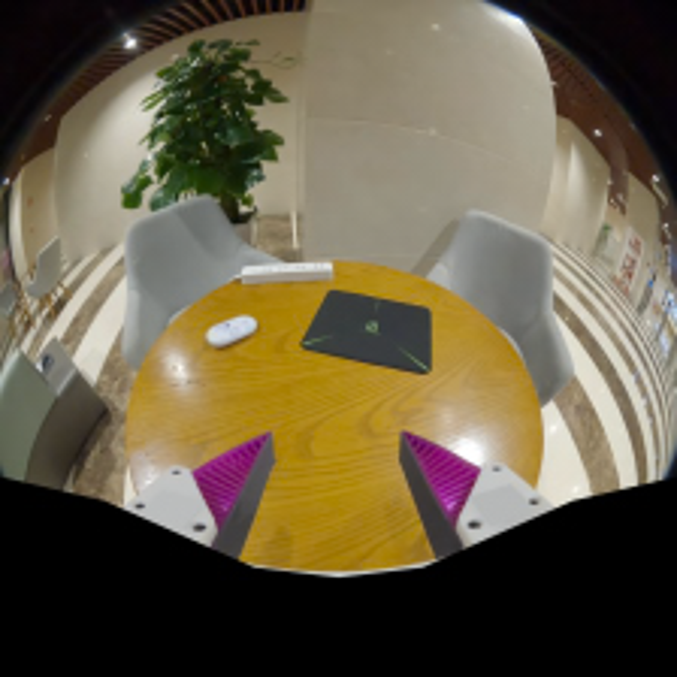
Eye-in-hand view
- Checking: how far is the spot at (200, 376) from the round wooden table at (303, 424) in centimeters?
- Approximately 21.0 cm.
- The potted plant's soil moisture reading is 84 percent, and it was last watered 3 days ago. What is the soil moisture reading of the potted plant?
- 84 percent
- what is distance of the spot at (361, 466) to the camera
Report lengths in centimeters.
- Depth: 33.5 cm.
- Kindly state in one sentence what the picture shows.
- The picture shows a wide-angle view of a gripper facing a round table with a few objects on it, in an indoor space furnished with grey chairs and a tall plant.
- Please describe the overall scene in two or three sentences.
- A round wooden table stands in an indoor seating area with light walls and a striped floor, and two grey chairs are drawn up to its far side. On the table are a dark, flat mat-like item with green markings, a white rounded object and a long white bar-shaped object. A leafy green plant stands behind the left chair, and two gripper fingers with magenta ridged inserts extend into view from below.
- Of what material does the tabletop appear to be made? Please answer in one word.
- Wood
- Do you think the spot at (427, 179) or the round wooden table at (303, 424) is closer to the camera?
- The round wooden table at (303, 424), I think.
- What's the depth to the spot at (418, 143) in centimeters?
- Approximately 82.3 cm.
